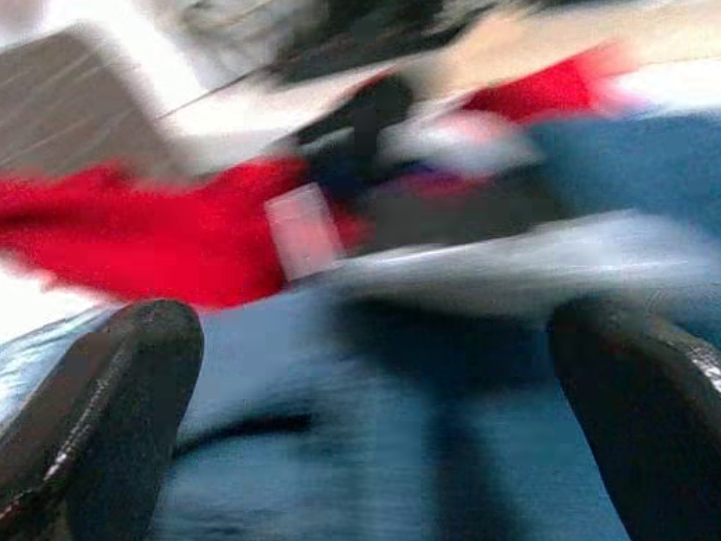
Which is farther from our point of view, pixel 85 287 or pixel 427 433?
pixel 85 287

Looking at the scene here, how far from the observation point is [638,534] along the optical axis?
0.264ft

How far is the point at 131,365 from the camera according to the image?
72mm

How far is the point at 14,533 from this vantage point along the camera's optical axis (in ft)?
0.172

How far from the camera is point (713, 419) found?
6.5 centimetres

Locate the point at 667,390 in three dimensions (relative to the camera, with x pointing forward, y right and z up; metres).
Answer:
(0.072, 0.038, -0.015)

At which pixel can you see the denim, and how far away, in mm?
(443, 461), 120 mm

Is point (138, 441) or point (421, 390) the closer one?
point (138, 441)

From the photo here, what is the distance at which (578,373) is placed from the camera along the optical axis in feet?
0.312

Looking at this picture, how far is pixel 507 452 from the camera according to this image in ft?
0.385

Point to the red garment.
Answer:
(97, 230)

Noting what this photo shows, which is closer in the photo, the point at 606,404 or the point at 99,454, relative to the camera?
the point at 99,454

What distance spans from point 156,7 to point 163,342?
589mm

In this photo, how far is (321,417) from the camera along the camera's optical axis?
0.126 m

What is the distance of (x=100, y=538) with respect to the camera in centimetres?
6.5

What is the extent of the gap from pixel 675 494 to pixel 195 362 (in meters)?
0.075

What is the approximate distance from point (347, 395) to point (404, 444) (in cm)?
1.6

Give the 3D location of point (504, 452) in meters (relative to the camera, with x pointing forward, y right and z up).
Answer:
(0.117, 0.030, -0.038)
